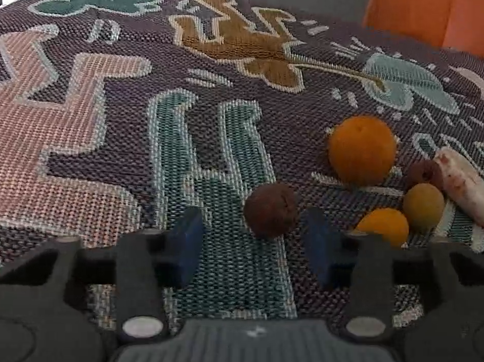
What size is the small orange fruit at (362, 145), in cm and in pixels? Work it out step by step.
Physical size ≈ 4.1 cm
Edge pixels: (362, 115), (362, 186)
Size in the image = 186 − 115 = 71 px
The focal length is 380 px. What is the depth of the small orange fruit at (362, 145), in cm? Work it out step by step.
Distance from the camera = focal length × physical size ÷ size in the image = 380 × 4.1 ÷ 71 = 21.9 cm
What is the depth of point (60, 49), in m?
0.254
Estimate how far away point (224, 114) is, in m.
0.235
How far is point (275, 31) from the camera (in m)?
0.373
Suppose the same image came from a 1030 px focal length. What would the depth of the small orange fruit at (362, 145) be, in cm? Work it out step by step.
Distance from the camera = focal length × physical size ÷ size in the image = 1030 × 4.1 ÷ 71 = 59.5 cm
